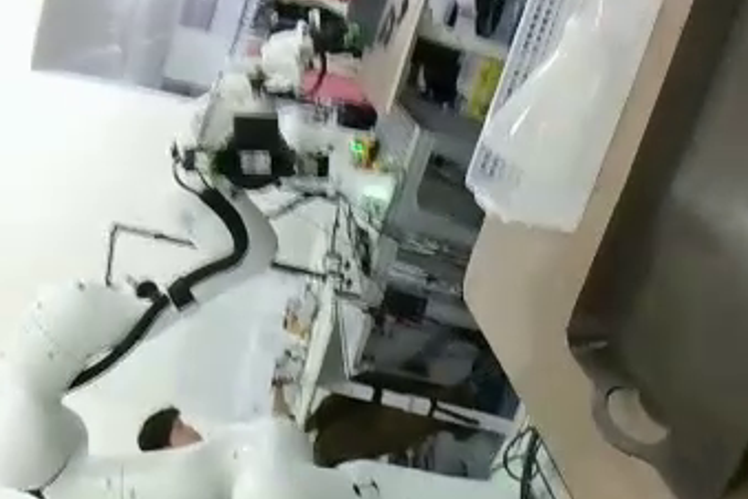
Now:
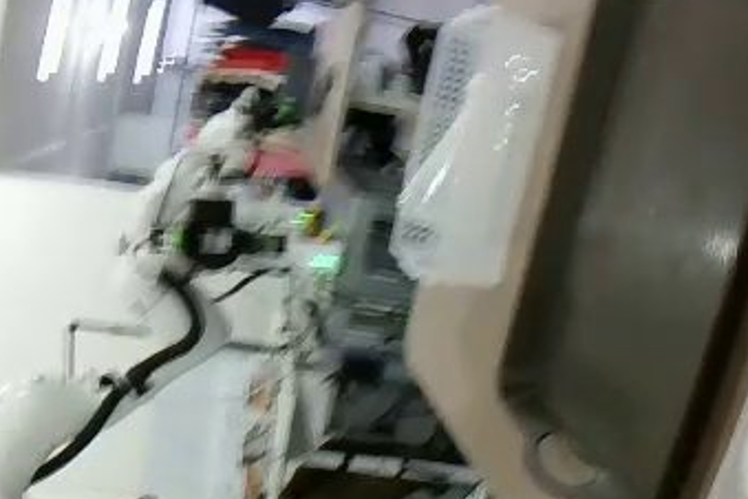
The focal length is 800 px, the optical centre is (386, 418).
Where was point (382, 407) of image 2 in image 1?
[417, 345]
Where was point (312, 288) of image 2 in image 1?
[364, 216]
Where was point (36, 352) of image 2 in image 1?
[76, 255]
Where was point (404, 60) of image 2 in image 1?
[473, 2]
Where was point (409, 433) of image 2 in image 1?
[442, 375]
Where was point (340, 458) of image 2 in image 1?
[370, 391]
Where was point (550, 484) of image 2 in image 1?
[618, 438]
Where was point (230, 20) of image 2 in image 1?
out of view
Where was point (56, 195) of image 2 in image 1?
[109, 98]
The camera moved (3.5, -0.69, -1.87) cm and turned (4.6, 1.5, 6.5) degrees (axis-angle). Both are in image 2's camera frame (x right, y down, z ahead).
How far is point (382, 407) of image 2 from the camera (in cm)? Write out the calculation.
In image 1: (417, 345)
Lens distortion: small
With the camera's turn undone = (417, 345) rotated by (-4.6, -1.5, -6.5) degrees = (391, 407)
Disparity in x = 391 - 382 = 9 px, too small to triangulate
Estimated depth ≈ 333.3 cm
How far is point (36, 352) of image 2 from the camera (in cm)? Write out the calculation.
In image 1: (76, 255)
Lens distortion: too large to triangulate
Estimated depth ≈ 362.6 cm
